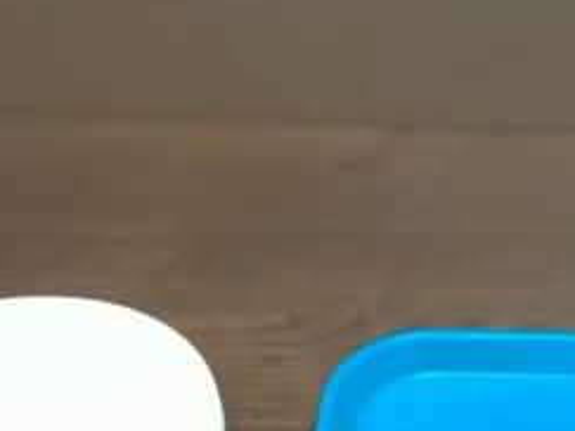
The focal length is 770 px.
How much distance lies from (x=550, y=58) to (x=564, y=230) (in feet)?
0.572

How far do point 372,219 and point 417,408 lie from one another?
17.3 cm

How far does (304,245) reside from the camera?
464 mm

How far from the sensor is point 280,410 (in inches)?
13.61

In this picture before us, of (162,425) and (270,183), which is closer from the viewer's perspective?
(162,425)

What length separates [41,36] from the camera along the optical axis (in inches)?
25.47

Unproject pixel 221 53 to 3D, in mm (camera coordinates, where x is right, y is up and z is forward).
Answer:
(-48, 125, 623)

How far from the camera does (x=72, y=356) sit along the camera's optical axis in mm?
376

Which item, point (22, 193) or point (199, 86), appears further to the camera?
point (199, 86)

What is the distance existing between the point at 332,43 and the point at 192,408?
35.7 cm

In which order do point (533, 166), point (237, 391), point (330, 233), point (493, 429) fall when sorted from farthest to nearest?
point (533, 166), point (330, 233), point (237, 391), point (493, 429)

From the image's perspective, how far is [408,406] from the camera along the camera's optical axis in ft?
1.106

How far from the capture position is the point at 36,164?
1.935 feet

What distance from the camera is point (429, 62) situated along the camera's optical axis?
590mm

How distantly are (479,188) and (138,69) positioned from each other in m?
0.292

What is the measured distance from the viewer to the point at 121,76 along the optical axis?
649 millimetres

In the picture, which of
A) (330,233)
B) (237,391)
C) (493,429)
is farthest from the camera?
(330,233)

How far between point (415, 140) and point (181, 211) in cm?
18.5

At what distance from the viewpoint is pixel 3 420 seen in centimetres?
35.6

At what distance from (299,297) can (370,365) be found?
8.3cm

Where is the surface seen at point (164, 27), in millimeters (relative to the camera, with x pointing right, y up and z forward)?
(-90, 144, 622)

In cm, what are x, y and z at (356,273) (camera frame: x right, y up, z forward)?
(4.0, -3.3, 43.4)

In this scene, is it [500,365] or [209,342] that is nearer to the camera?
[500,365]
